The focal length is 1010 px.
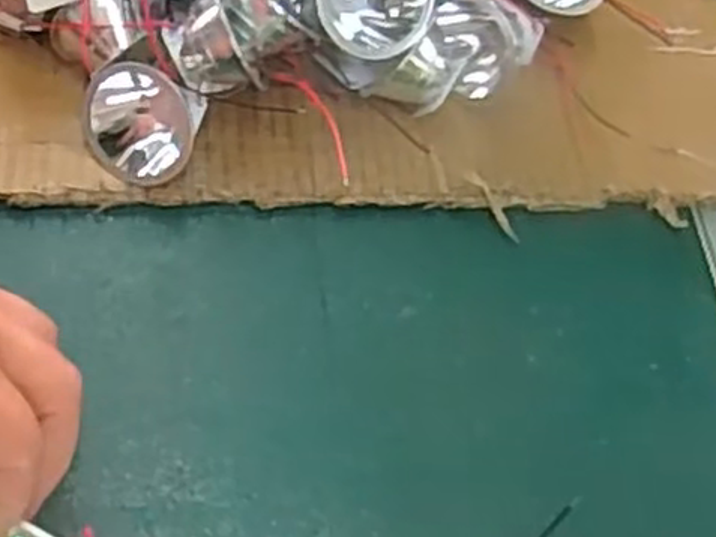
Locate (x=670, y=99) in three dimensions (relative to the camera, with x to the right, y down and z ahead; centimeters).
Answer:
(12.2, -6.8, 42.4)

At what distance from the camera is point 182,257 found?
1.182 feet

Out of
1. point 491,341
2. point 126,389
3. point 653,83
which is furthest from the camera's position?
point 653,83

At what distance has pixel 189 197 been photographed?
0.361 meters

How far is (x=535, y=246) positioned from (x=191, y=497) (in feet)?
0.514

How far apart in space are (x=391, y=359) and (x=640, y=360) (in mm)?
89

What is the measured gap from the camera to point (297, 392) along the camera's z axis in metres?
0.346

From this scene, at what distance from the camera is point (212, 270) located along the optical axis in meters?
0.359

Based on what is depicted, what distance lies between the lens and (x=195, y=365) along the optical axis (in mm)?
343

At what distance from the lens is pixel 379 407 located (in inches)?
13.83

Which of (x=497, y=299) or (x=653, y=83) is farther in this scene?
(x=653, y=83)

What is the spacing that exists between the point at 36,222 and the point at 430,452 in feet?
0.521

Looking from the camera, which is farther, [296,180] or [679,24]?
[679,24]

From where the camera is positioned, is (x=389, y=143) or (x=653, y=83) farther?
(x=653, y=83)

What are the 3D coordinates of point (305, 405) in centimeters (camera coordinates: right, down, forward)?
(-1.9, 4.6, 34.5)

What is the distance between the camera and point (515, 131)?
39.6 centimetres

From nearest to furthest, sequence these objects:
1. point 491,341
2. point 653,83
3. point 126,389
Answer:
point 126,389 → point 491,341 → point 653,83

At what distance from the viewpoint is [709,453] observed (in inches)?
14.60

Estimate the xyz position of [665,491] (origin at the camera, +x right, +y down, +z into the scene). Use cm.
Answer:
(9.8, 7.2, 36.1)

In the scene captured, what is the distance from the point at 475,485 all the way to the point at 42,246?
0.551ft

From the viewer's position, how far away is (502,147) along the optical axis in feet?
1.290

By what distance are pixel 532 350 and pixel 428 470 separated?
59 mm

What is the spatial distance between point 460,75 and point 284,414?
0.144 metres
